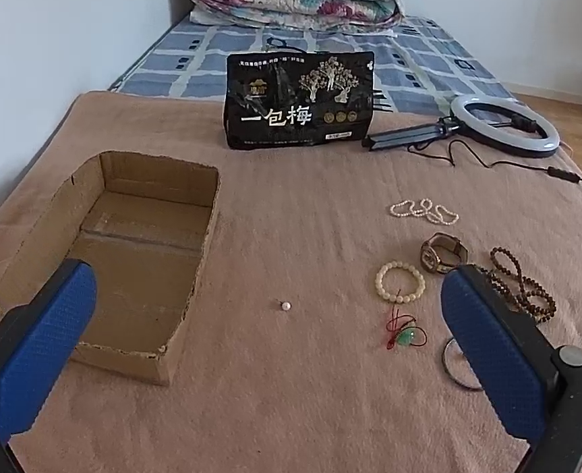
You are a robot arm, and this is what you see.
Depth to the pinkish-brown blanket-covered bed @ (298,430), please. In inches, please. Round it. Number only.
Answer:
13
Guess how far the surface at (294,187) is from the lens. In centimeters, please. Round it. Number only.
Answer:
57
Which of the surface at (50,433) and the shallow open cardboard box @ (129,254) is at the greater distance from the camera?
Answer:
shallow open cardboard box @ (129,254)
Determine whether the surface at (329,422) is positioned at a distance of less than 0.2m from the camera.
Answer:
No.
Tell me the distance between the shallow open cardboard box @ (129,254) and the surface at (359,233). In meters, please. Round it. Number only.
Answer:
0.27
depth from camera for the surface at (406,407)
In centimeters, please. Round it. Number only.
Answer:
34
